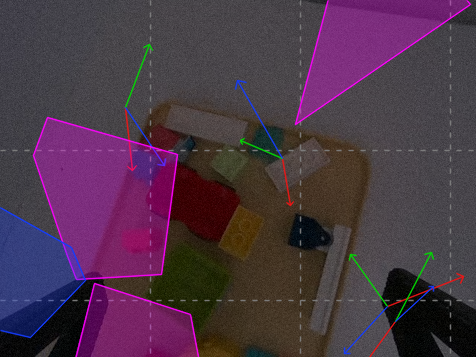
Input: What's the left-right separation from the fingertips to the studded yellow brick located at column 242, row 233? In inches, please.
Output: Left by 0.1 inches
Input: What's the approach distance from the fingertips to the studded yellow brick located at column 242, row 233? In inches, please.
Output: Approximately 6.9 inches
